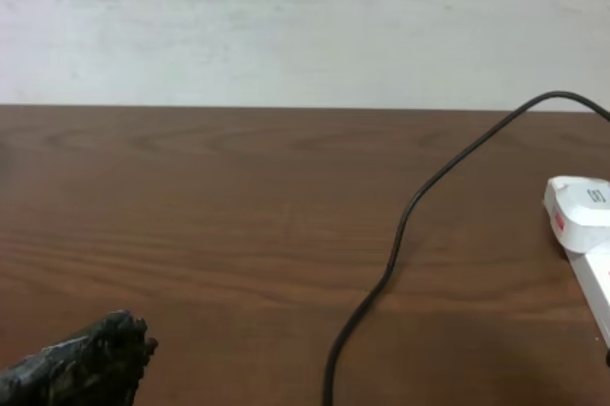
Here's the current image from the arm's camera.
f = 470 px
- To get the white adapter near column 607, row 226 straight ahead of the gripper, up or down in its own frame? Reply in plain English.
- In the gripper's own frame, pointing straight at the white adapter near column 607, row 226 requires the gripper to move down.
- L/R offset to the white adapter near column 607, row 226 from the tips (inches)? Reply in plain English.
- The left/right gap between the gripper fingers and the white adapter near column 607, row 226 measures 6.3 inches to the right.
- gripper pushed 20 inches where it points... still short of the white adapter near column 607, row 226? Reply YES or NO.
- NO
